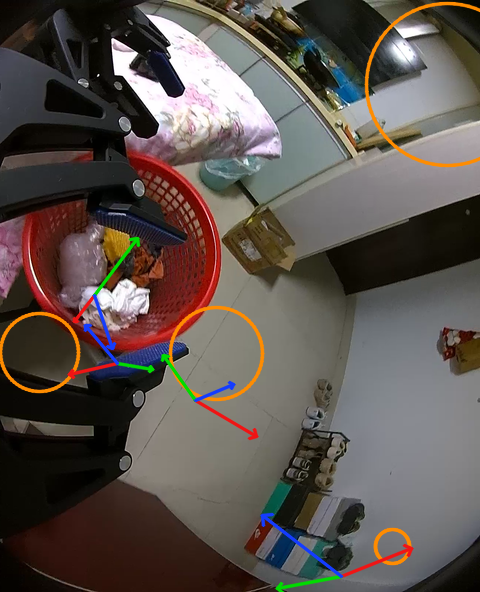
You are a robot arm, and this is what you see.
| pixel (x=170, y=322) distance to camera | 215 mm |
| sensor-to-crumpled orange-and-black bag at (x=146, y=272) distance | 270 mm |
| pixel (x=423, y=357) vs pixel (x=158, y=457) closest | Pixel (x=158, y=457) |
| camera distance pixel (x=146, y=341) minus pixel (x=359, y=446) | -943 mm |
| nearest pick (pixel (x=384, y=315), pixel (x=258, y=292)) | Pixel (x=258, y=292) |
